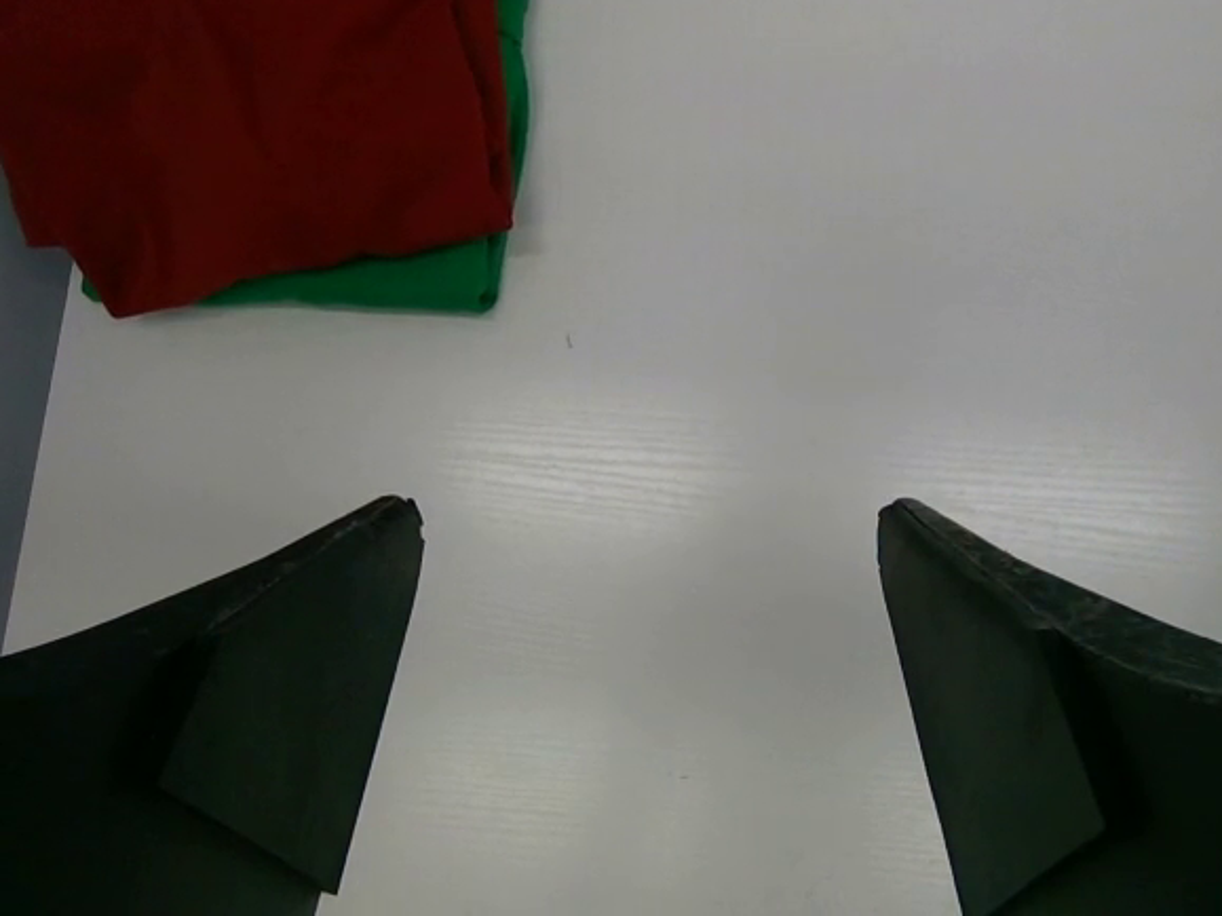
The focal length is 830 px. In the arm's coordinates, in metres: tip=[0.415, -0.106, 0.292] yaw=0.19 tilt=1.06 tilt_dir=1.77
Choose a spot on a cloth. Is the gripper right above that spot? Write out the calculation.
Cloth: at (250, 91)
Going straight down, the gripper lands at: (683, 543)
Gap right in the picture ≈ -0.197 m
Gap up in the picture ≈ 0.207 m
Picture right, in the arm's axes = (cos(yaw), sin(yaw)) = (cos(0.19), sin(0.19)) = (0.982, 0.189)
Picture up, in the arm's axes = (-sin(yaw), cos(yaw)) = (-0.189, 0.982)
Move = gap right · picture right + gap up · picture up = -0.197 · (0.982, 0.189) + 0.207 · (-0.189, 0.982) = (-0.233, 0.166) m
Goal = tip + move = (0.415, -0.106) + (-0.233, 0.166) = (0.182, 0.060) m
Length of the move = √((-0.233)² + 0.166²) = 0.286 m
Lined up (within 0.02 m)? 0.286 ≥ 0.02, so no
